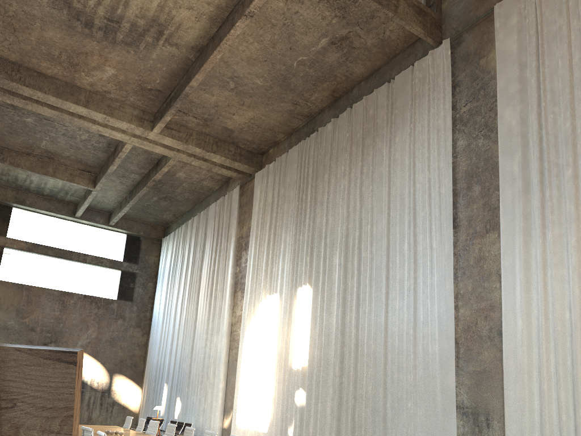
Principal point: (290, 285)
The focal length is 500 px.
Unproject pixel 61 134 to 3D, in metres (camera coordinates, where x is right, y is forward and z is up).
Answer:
(-7.23, 15.76, 4.78)

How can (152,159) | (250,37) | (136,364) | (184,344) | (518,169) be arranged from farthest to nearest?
(136,364), (184,344), (152,159), (250,37), (518,169)

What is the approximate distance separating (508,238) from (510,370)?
6.72 ft

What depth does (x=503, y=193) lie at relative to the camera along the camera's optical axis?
8.02 meters

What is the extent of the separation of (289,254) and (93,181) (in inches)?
370

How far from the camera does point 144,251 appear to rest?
2330 cm

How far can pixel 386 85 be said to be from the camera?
11.1m

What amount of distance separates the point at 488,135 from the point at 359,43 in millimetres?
4058

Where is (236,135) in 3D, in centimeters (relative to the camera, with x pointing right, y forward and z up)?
(-163, 1514, 454)

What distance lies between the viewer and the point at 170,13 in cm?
1052

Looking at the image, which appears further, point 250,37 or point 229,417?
point 229,417

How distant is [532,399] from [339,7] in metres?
8.20

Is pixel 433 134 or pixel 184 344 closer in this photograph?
pixel 433 134

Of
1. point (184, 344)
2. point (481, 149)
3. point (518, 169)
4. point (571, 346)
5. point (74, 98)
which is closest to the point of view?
point (571, 346)

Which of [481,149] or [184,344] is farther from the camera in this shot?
[184,344]

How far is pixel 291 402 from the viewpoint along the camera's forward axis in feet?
39.1

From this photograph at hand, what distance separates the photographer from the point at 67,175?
59.0 feet

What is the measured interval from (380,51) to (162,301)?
14103 millimetres

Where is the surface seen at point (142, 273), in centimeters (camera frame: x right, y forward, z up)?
(-687, 2307, 53)

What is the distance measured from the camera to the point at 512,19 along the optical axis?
28.0ft

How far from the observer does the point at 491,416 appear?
7.65 meters

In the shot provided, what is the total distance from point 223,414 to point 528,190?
424 inches

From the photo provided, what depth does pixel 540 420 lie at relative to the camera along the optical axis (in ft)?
22.7
